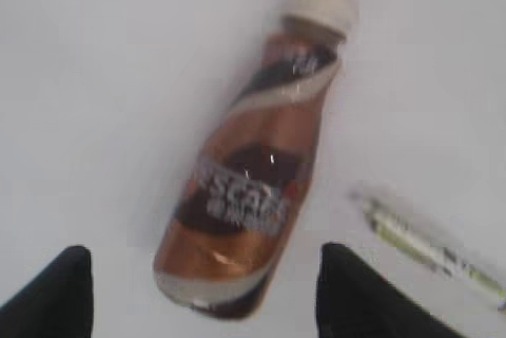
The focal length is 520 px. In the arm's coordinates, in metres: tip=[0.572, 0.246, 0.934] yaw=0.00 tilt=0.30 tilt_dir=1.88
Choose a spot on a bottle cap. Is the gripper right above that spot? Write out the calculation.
Bottle cap: pixel (331, 8)
Where the gripper would land: (225, 195)
Gap right in the image ≈ 0.046 m
Gap up in the image ≈ 0.085 m
Image right, in the arm's axes = (cos(yaw), sin(yaw)) = (cos(0.00), sin(0.00)) = (1.000, 0.000)
Image up, in the arm's axes = (-sin(yaw), cos(yaw)) = (0.000, 1.000)
Move = gap right × image right + gap up × image up = 0.046 × (1.000, 0.000) + 0.085 × (0.000, 1.000) = (0.046, 0.085) m
New position = tip + move = (0.572, 0.246) + (0.046, 0.085) = (0.618, 0.331) m
Length of the move = √(0.046² + 0.085²) = 0.097 m
Lined up (within 0.02 m)? 0.097 ≥ 0.02, so no
